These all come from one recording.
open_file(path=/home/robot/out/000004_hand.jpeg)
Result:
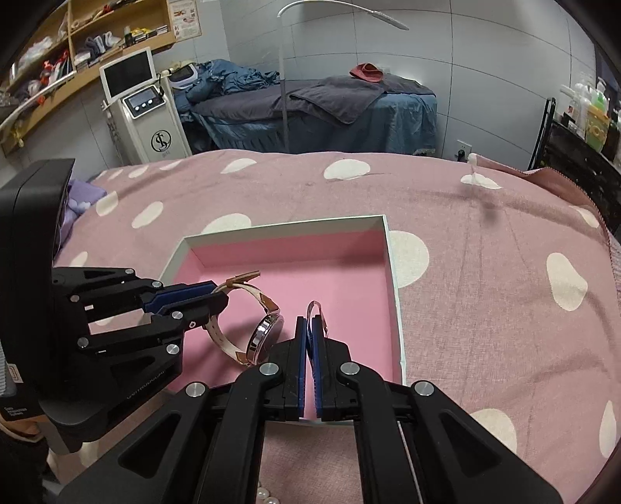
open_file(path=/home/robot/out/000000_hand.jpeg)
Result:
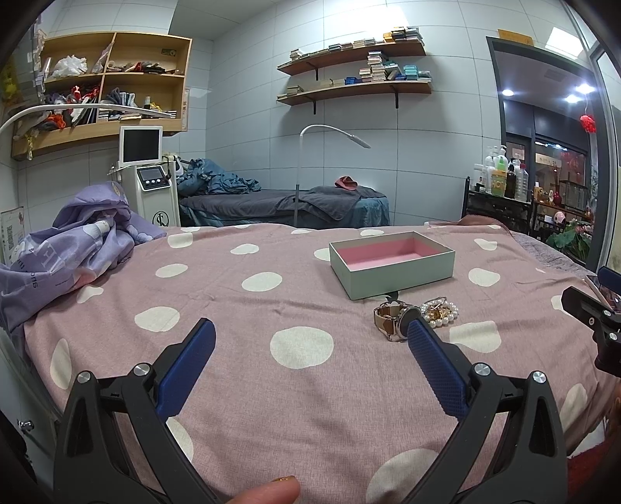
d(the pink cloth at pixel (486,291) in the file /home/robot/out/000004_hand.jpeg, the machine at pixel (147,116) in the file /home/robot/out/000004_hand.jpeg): 156.4 cm.
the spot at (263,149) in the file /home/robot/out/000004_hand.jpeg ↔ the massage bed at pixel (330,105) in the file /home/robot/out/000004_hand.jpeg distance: 48.7 cm.
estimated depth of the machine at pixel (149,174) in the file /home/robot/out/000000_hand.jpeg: 123.1 cm.
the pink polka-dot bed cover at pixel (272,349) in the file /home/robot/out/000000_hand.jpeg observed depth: 23.9 cm.
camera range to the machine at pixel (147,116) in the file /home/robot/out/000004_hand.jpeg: 92.8 cm.
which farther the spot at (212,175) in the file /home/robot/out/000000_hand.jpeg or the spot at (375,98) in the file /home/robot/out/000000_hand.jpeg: The spot at (212,175) in the file /home/robot/out/000000_hand.jpeg.
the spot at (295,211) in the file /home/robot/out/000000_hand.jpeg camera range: 104.9 cm.
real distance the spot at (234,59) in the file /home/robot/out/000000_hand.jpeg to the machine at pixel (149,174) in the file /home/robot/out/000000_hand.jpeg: 194.7 cm.
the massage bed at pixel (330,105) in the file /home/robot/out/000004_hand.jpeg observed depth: 63.7 cm.
